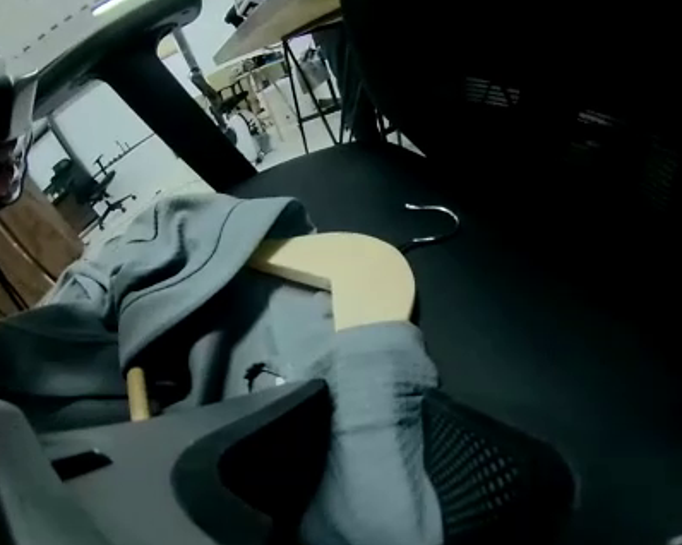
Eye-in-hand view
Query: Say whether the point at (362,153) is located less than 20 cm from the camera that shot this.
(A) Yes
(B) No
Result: (B) No
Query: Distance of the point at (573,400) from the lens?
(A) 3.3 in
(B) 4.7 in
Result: (A) 3.3 in
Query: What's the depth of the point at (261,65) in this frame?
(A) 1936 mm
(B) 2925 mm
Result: (A) 1936 mm
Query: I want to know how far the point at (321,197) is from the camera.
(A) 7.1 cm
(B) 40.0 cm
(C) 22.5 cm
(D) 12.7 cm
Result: (C) 22.5 cm
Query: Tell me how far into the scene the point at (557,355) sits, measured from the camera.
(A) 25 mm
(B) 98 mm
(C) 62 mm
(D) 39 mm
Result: (B) 98 mm
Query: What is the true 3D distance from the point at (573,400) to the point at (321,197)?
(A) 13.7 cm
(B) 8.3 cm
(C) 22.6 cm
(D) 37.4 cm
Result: (C) 22.6 cm
